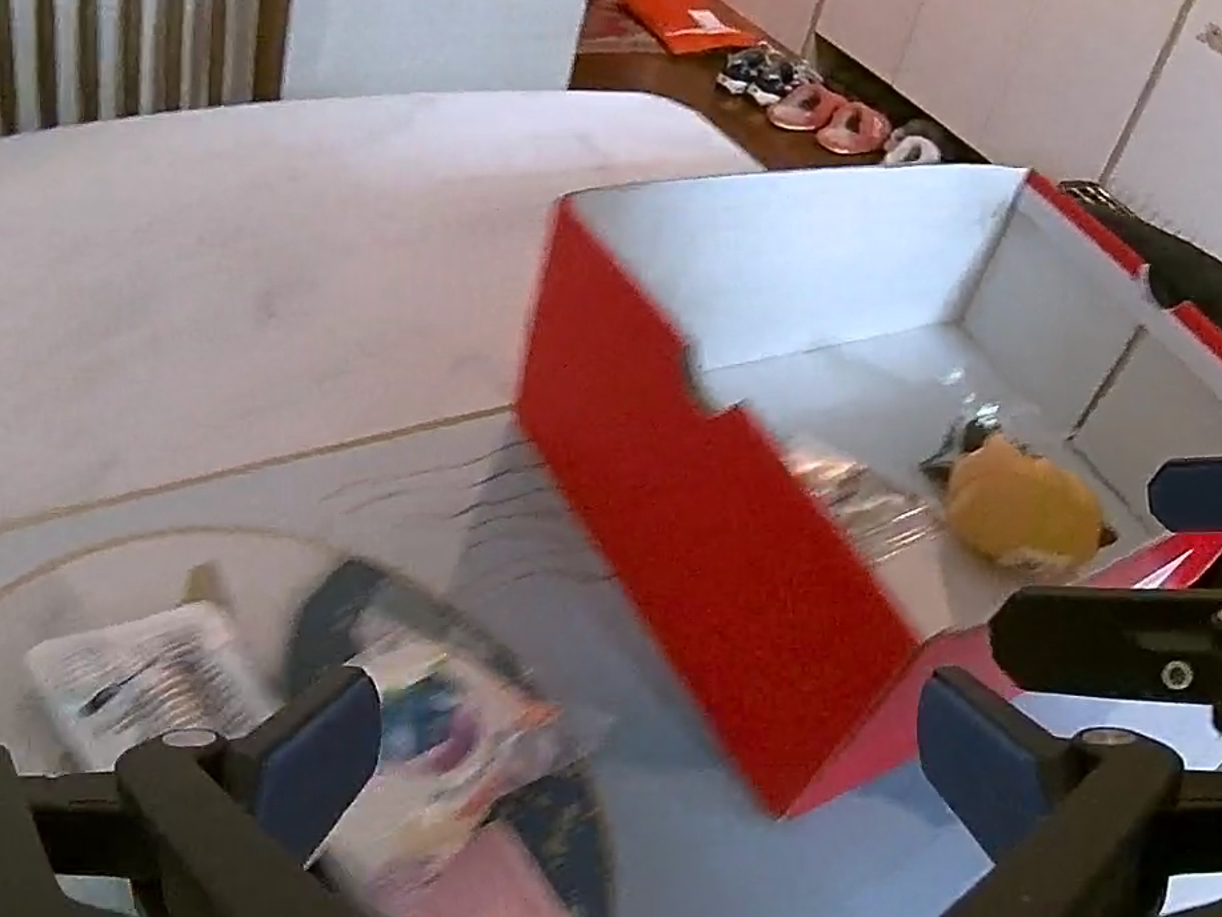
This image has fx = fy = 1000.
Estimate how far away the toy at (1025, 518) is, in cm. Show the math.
True size ~ 4.8 cm
Edge pixels: (1000, 565), (1055, 464)
Apparent size = sqrt((1055 - 1000)**2 + (565 - 464)**2) = 115 px
Depth = focal length * true size / apparent size = 1000 * 4.8 / 115 = 41.7 cm
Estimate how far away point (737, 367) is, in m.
0.47
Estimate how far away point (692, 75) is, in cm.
260.1
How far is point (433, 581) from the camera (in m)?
0.35
